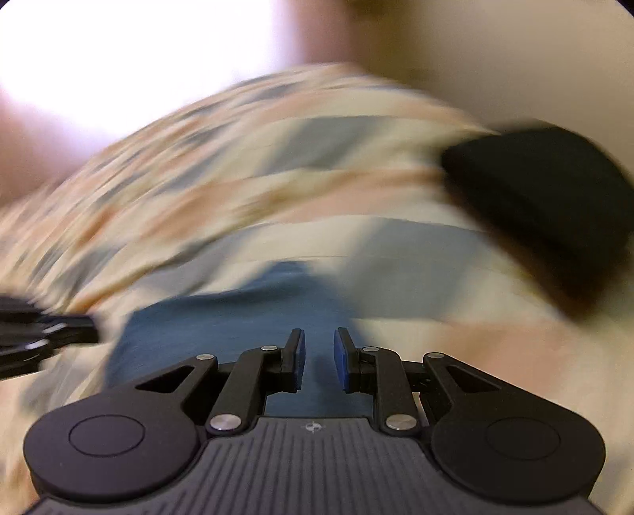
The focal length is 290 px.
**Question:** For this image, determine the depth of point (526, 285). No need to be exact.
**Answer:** 10 inches

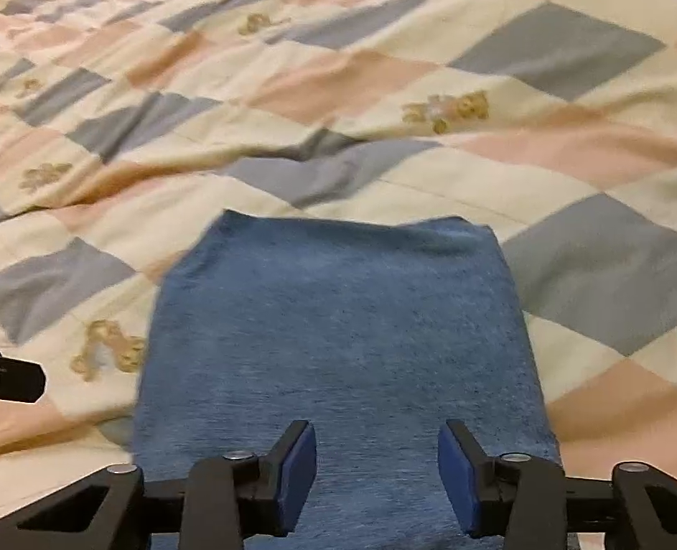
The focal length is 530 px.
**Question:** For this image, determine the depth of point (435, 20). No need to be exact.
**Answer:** 21 inches

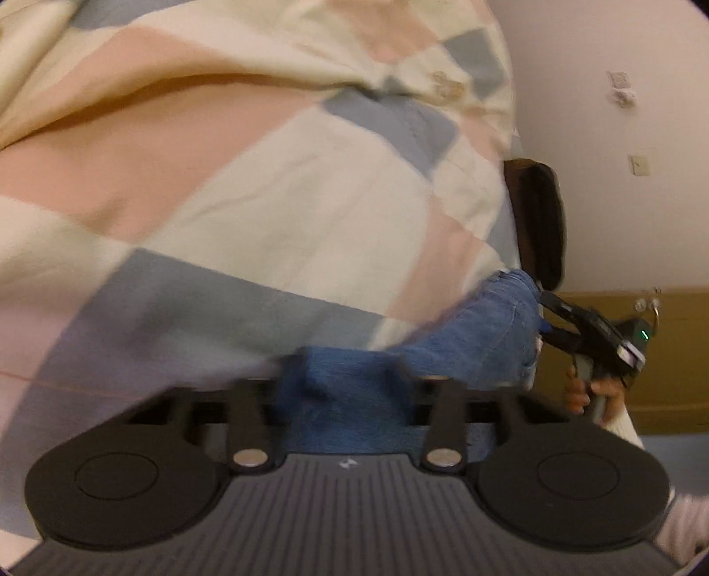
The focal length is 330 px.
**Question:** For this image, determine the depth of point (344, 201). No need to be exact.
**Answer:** 7 inches

